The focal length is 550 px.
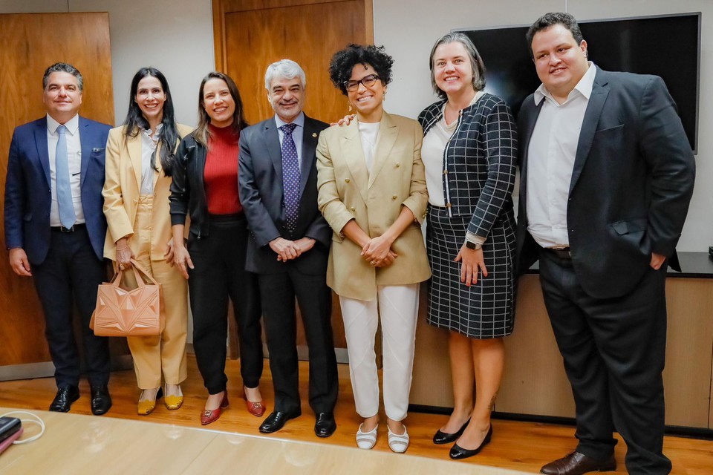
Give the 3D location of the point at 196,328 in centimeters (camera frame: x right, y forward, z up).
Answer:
(-74, 255, -42)

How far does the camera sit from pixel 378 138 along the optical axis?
7.04 ft

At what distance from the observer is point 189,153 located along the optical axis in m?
2.43

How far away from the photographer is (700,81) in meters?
2.53

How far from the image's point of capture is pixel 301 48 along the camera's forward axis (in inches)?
125

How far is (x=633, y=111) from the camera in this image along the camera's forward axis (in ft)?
5.73

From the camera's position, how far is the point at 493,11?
108 inches

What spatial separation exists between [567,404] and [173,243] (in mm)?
1907

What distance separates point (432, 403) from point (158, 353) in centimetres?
135

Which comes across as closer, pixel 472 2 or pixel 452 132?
pixel 452 132

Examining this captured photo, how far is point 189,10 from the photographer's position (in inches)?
128

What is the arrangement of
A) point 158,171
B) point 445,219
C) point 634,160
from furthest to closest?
1. point 158,171
2. point 445,219
3. point 634,160

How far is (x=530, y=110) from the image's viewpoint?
2.02m

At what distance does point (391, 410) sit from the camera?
89.6 inches

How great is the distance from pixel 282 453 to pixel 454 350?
1310 mm

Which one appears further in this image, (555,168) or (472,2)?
(472,2)

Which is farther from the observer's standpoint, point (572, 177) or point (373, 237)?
point (373, 237)

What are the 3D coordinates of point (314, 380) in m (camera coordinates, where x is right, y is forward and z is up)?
(-0.19, 2.44, -0.63)

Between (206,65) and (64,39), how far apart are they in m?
0.75

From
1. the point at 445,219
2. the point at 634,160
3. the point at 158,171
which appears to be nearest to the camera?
the point at 634,160

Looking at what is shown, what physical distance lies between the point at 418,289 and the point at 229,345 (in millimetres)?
1618

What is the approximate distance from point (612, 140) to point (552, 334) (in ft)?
3.08

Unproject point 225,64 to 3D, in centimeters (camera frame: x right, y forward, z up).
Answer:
(-77, 326, 102)
